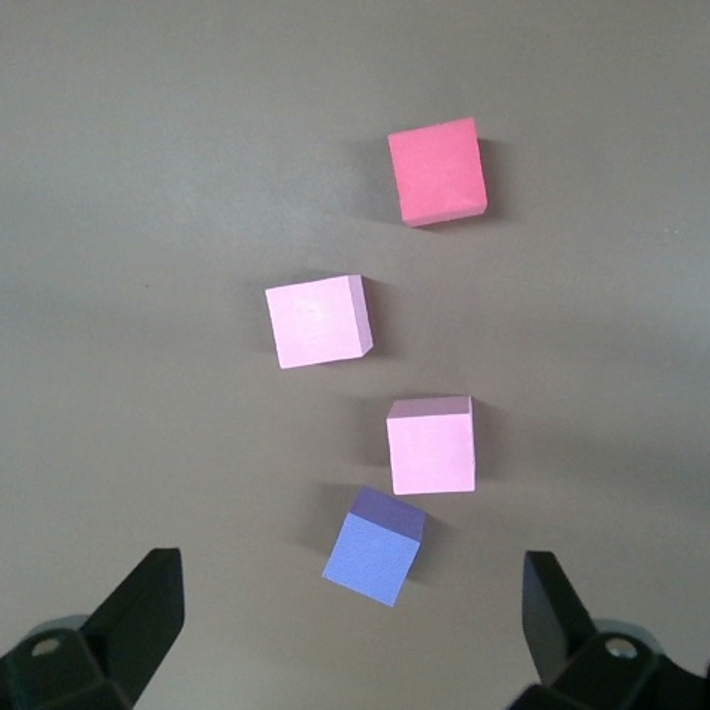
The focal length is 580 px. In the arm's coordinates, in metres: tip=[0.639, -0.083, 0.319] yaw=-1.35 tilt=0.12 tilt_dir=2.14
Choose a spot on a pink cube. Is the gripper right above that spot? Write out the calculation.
Pink cube: at (429, 429)
Spot straight below the gripper: (420, 389)
Error right in the picture ≈ 0.010 m
Error up in the picture ≈ -0.019 m
Picture right, in the arm's axes = (cos(yaw), sin(yaw)) = (cos(-1.35), sin(-1.35)) = (0.219, -0.976)
Picture up, in the arm's axes = (-sin(yaw), cos(yaw)) = (0.976, 0.219)
Move = error right × picture right + error up × picture up = 0.010 × (0.219, -0.976) + (-0.019) × (0.976, 0.219) = (-0.016, -0.014) m
New position = tip + move = (0.639, -0.083) + (-0.016, -0.014) = (0.623, -0.097) m
Length of the move = √((-0.016)² + (-0.014)²) = 0.021 m
Lined up (within 0.02 m)? 0.021 ≥ 0.02, so no
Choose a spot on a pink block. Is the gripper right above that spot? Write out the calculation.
Pink block: at (438, 172)
Spot straight below the gripper: (420, 389)
Error right in the picture ≈ 0.018 m
Error up in the picture ≈ 0.163 m
Picture right, in the arm's axes = (cos(yaw), sin(yaw)) = (cos(-1.35), sin(-1.35)) = (0.219, -0.976)
Picture up, in the arm's axes = (-sin(yaw), cos(yaw)) = (0.976, 0.219)
Move = error right × picture right + error up × picture up = 0.018 × (0.219, -0.976) + 0.163 × (0.976, 0.219) = (0.163, 0.018) m
New position = tip + move = (0.639, -0.083) + (0.163, 0.018) = (0.802, -0.065) m
Length of the move = √(0.163² + 0.018²) = 0.164 m
Lined up (within 0.02 m)? 0.164 ≥ 0.02, so no
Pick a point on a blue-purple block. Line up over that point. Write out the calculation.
Blue-purple block: at (381, 531)
Spot straight below the gripper: (420, 389)
Error right in the picture ≈ -0.028 m
Error up in the picture ≈ -0.100 m
Picture right, in the arm's axes = (cos(yaw), sin(yaw)) = (cos(-1.35), sin(-1.35)) = (0.219, -0.976)
Picture up, in the arm's axes = (-sin(yaw), cos(yaw)) = (0.976, 0.219)
Move = error right × picture right + error up × picture up = -0.028 × (0.219, -0.976) + (-0.100) × (0.976, 0.219) = (-0.104, 0.005) m
New position = tip + move = (0.639, -0.083) + (-0.104, 0.005) = (0.535, -0.078) m
Length of the move = √((-0.104)² + 0.005²) = 0.104 m
Already lined up (within 0.02 m)? 0.104 ≥ 0.02, so no
